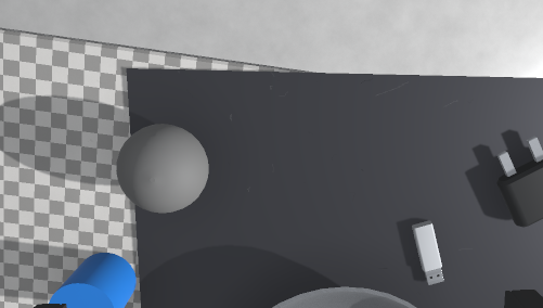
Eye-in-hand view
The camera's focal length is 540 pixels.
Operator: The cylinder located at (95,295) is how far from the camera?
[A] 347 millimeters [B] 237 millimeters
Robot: [A]
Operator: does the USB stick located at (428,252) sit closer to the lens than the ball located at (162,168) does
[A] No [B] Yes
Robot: [A]
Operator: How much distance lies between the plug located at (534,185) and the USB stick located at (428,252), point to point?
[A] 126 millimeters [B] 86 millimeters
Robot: [B]
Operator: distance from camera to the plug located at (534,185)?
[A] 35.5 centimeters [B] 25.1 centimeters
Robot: [A]
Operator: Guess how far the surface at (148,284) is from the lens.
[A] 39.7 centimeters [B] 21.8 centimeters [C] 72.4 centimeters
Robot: [A]
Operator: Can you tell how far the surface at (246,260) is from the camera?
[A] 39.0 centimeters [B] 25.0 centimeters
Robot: [A]
